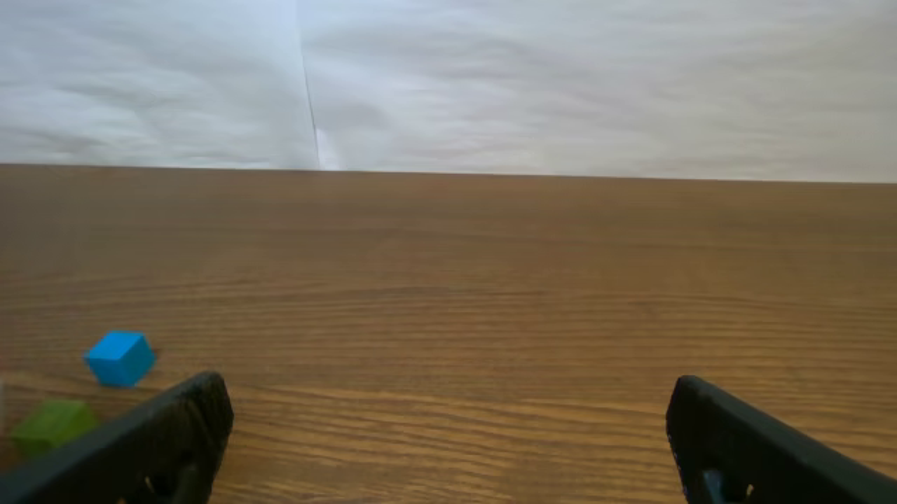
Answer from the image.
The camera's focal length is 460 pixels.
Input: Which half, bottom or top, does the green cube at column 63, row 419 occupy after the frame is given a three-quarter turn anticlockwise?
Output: Top
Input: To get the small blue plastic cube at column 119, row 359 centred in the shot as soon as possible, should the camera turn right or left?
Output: Left
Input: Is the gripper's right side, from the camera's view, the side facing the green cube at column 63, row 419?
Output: No
